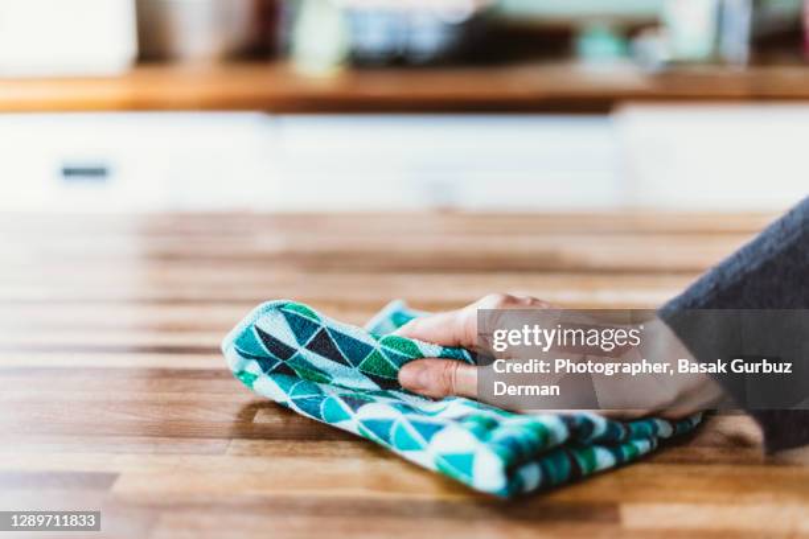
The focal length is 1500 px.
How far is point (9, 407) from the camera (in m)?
0.774
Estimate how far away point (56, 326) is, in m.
0.904
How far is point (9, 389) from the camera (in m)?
0.799
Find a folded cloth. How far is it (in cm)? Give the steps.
Position in the image: (413, 420)
Edges: (226, 337), (647, 452)
Size in pixels = √((647 - 226)² + (452 - 337)²) = 436 px
Real size ≈ 21.0 cm
Distance = focal length × real size / size in pixels = 1500 × 21.0 / 436 = 72.2 cm
